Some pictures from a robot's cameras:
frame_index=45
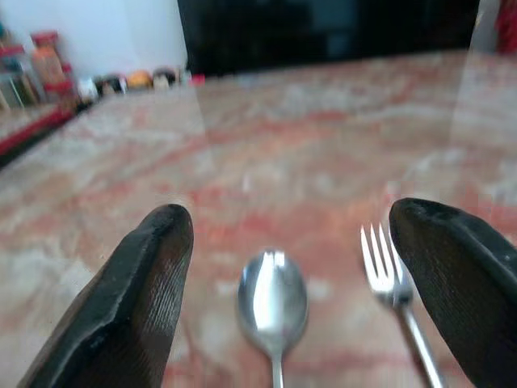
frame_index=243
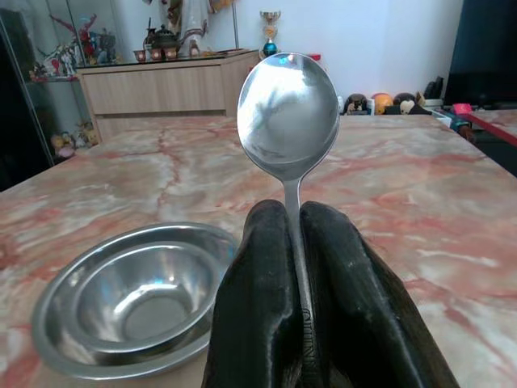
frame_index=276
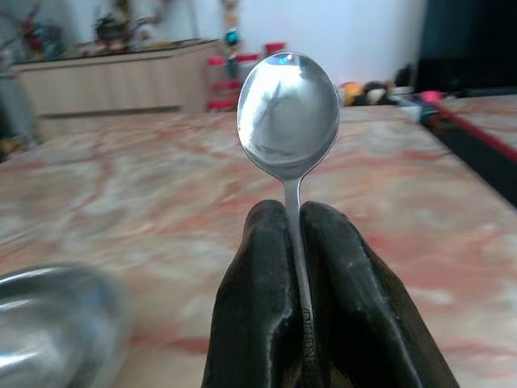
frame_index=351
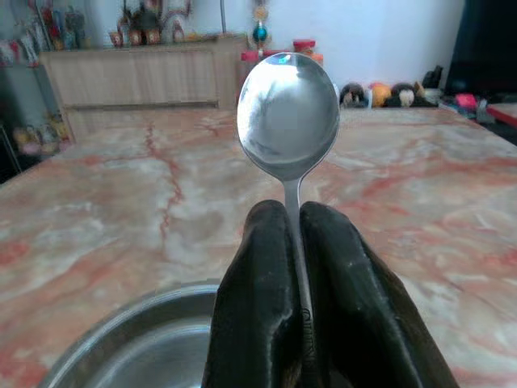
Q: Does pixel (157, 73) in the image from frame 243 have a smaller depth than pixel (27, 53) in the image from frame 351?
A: Yes.
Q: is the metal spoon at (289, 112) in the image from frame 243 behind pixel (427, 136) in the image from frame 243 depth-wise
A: No.
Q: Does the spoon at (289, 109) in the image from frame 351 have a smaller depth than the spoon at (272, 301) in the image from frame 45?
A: Yes.
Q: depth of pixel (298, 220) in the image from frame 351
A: 10.2 centimetres.
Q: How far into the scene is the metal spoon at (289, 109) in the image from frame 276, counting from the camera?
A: 12.4 centimetres.
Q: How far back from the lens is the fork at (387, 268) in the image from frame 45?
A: 20.7 centimetres.
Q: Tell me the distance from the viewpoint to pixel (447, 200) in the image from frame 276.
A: 39.7 centimetres.
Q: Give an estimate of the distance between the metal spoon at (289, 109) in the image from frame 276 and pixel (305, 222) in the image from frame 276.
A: 5.3 centimetres.
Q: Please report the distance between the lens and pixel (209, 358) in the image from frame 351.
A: 5.8 centimetres.
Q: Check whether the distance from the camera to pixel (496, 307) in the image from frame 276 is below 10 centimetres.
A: No.
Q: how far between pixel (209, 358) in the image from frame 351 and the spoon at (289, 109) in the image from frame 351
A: 9.4 centimetres.
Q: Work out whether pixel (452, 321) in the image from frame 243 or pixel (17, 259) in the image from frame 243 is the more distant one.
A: Pixel (17, 259) in the image from frame 243.
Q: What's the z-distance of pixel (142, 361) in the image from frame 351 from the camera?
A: 19.3 centimetres.
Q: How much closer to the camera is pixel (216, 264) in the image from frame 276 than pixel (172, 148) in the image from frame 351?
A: 32.3 centimetres.
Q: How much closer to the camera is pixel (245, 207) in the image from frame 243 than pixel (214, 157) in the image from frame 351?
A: 12.0 centimetres.
